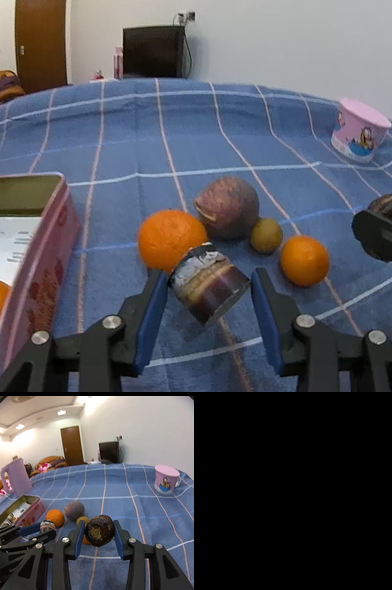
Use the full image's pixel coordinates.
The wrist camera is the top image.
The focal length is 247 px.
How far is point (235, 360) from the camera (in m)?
0.123
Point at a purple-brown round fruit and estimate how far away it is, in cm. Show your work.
Position in the image: (229, 207)
Edges: (216, 179), (242, 239)
Apparent span = sqrt((242 - 216)^2 + (239 - 179)^2) = 65 px
Physical span: about 4.9 cm
Depth = focal length * physical span / apparent span = 247 * 4.9 / 65 = 18.6 cm
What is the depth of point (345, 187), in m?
0.273
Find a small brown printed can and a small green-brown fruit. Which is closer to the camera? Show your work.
Small brown printed can: pixel (209, 285), depth: about 10.7 cm
Small green-brown fruit: pixel (265, 235), depth: about 17.7 cm
Depths: 10.7 < 17.7
Closer: small brown printed can
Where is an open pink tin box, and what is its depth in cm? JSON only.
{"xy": [50, 259], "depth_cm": 13.1}
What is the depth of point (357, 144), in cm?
34.0
